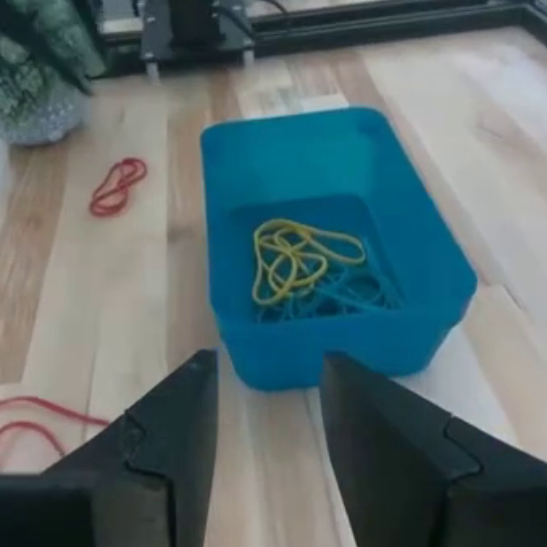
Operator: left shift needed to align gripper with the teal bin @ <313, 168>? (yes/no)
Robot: no
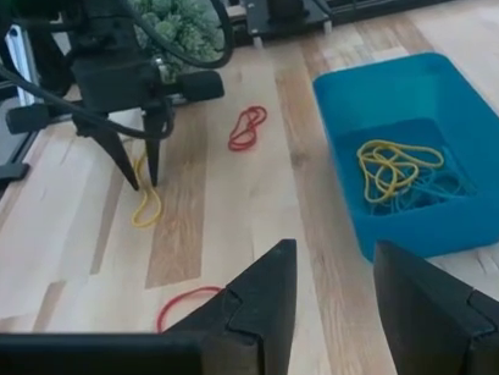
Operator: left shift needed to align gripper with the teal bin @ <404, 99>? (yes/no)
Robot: no
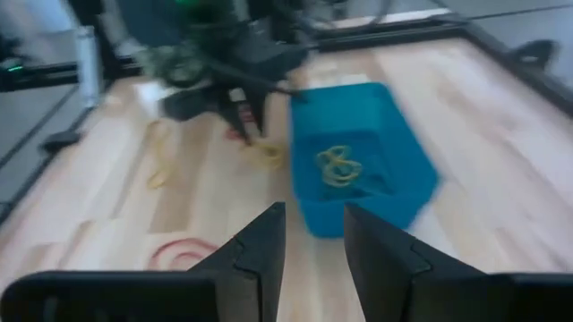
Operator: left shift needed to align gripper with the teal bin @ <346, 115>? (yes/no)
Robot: no
